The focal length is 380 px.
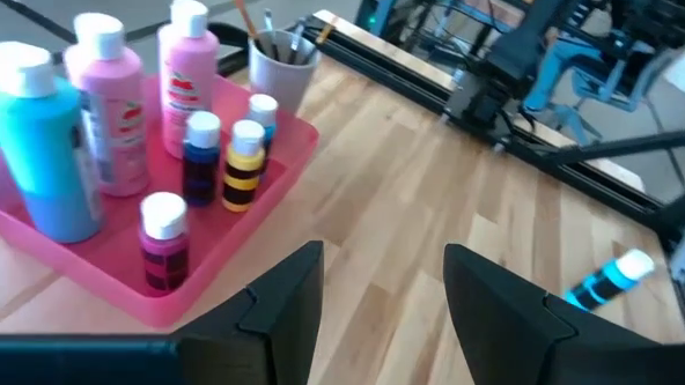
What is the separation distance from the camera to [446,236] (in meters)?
0.467

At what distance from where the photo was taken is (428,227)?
46.9 centimetres

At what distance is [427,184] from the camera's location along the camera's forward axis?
1.735ft

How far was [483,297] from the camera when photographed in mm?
80

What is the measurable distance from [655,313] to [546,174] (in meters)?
0.263

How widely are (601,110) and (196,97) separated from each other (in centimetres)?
384.9

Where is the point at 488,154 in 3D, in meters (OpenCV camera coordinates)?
(0.251, -0.065, 0.636)

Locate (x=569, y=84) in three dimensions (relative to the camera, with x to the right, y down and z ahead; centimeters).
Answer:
(177.5, -83.9, 287.4)

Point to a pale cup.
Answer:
[282, 59]

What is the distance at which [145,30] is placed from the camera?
2.144m

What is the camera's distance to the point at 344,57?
70.1 centimetres

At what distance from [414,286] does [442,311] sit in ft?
0.126

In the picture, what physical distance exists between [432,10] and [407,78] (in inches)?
84.45

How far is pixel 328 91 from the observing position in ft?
2.020

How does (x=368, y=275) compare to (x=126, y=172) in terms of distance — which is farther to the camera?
(x=368, y=275)

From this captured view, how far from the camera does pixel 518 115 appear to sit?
689mm

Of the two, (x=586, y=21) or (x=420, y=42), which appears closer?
(x=586, y=21)

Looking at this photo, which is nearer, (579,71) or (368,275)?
(368,275)
